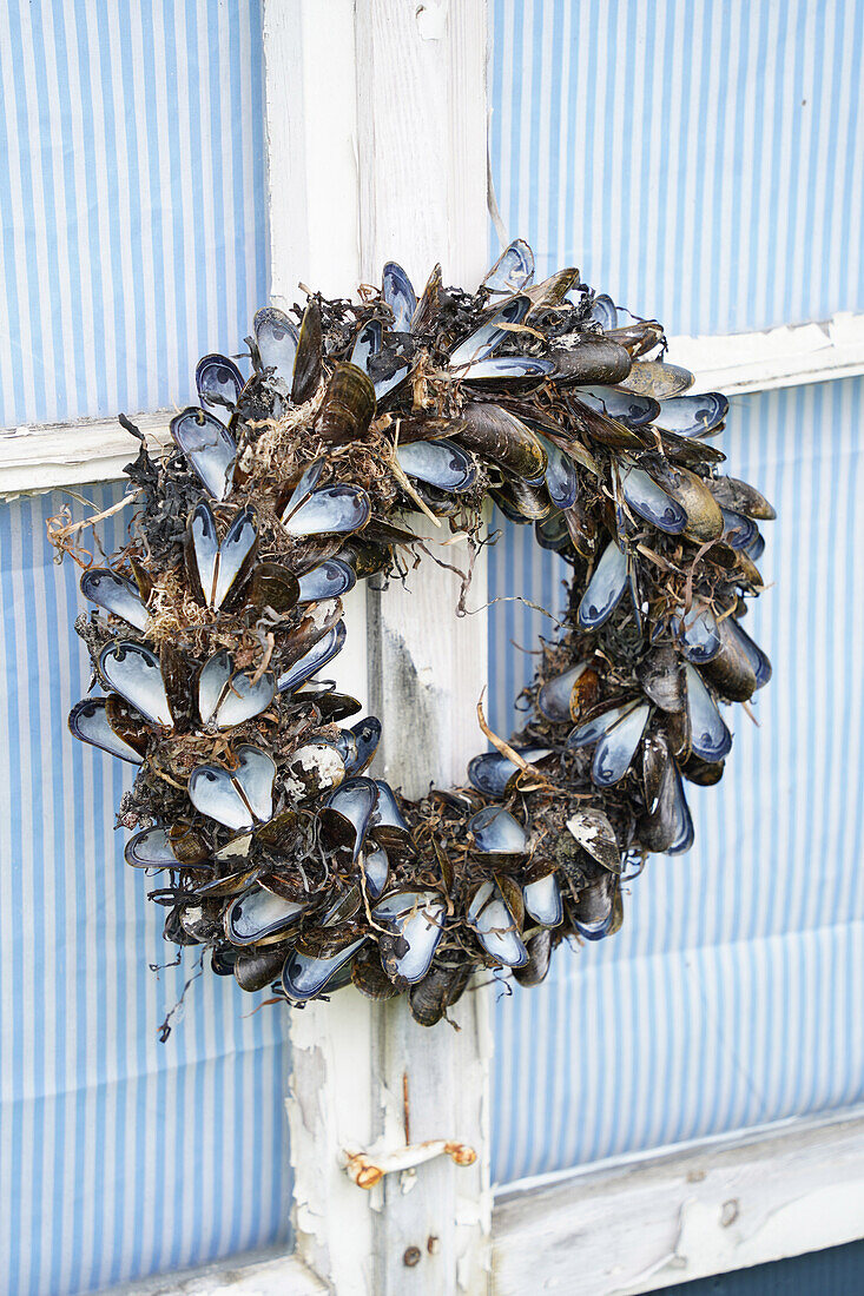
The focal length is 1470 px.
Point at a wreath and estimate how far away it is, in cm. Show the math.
Position in the image: (335, 526)
Endpoints: (166, 1031), (588, 292)
Size in the image = √((588 - 166)² + (1031 - 292)²) = 851 px
Physical size ≈ 47.8 cm
Distance from the camera = focal length · physical size / size in the image = 1470 · 47.8 / 851 = 82.6 cm
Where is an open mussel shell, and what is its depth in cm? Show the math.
Position in the image: (222, 555)
Endpoints: (209, 506), (217, 610)
Size in the image = √((217 - 209)² + (610 - 506)²) = 104 px
Physical size ≈ 5.5 cm
Distance from the camera = focal length · physical size / size in the image = 1470 · 5.5 / 104 = 77.7 cm
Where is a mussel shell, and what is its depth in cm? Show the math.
Position in the image: (308, 355)
Endpoints: (301, 403), (314, 297)
Size in the image = √((314 - 301)² + (403 - 297)²) = 107 px
Physical size ≈ 5.7 cm
Distance from the camera = focal length · physical size / size in the image = 1470 · 5.7 / 107 = 78.3 cm
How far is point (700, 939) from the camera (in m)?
1.113
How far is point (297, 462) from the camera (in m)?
0.789
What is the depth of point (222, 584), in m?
0.770
